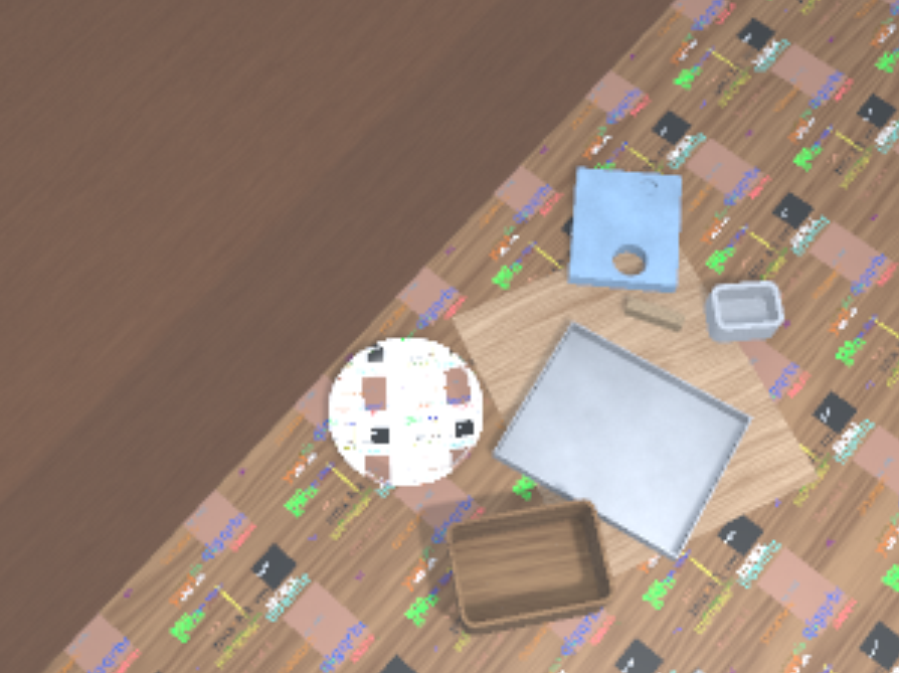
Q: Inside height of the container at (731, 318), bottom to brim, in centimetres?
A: 3.2
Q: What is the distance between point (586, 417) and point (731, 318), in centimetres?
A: 19.8
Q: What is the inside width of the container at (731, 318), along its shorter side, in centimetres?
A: 4.1
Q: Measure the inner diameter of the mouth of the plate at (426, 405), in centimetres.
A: 16.0
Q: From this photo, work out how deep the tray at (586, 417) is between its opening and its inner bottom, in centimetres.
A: 2.2
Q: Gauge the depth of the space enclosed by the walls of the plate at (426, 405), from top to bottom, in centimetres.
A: 1.5
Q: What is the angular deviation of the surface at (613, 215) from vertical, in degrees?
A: 90
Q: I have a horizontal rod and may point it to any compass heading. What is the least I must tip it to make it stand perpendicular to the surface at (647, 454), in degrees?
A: 90
